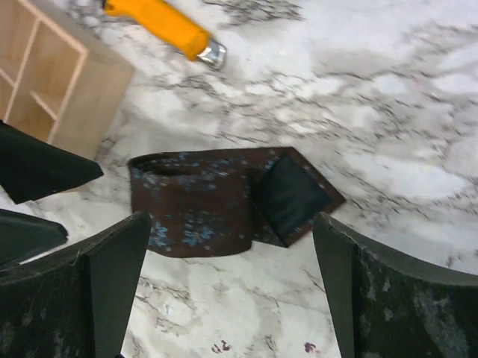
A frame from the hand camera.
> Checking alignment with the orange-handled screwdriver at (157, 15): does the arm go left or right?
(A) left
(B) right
(A)
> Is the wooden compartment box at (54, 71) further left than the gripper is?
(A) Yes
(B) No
(A)
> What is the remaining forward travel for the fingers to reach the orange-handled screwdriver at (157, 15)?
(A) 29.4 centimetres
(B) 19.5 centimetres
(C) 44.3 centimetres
(B)
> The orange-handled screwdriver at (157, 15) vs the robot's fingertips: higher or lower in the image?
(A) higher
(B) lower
(A)
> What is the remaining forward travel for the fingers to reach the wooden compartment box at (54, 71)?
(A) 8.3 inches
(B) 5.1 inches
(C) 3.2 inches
(A)
